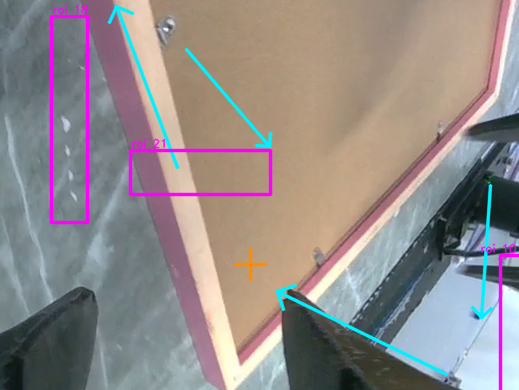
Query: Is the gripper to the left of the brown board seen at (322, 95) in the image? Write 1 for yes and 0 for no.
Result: 1
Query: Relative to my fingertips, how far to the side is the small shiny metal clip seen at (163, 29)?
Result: Left 1.3 cm
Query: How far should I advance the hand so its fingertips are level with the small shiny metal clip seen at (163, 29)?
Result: 11.4 cm
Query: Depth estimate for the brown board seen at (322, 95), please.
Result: 30.5 cm
